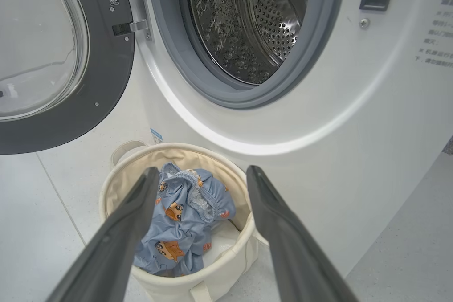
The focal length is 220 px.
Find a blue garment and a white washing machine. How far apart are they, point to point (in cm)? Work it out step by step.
Blue garment: at (193, 203), depth ≈ 36.1 cm
White washing machine: at (316, 77), depth ≈ 26.3 cm
Gap across the image ≈ 23.6 cm
Depth gap = 36.1 - 26.3 = 9.8 cm
Total distance = sqrt(gap across the image^2 + depth gap^2) = sqrt(23.6^2 + 9.8^2) = 25.6 cm
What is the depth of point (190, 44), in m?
0.462
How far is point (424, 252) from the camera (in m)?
0.449
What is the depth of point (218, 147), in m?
0.458
